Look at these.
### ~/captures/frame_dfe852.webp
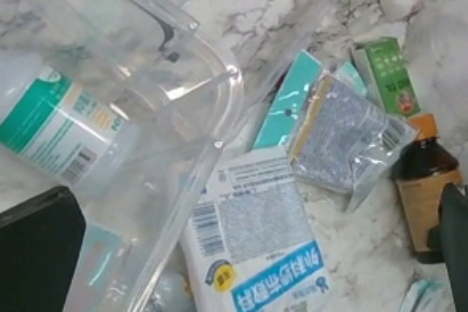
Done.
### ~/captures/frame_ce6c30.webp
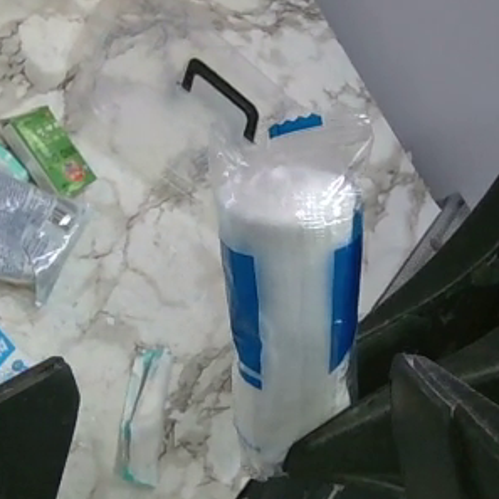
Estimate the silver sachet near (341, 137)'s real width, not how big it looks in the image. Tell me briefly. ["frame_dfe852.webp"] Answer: I'd say 6.5 cm.
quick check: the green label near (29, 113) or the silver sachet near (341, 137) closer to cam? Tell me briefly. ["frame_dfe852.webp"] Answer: It looks like the green label is nearer.
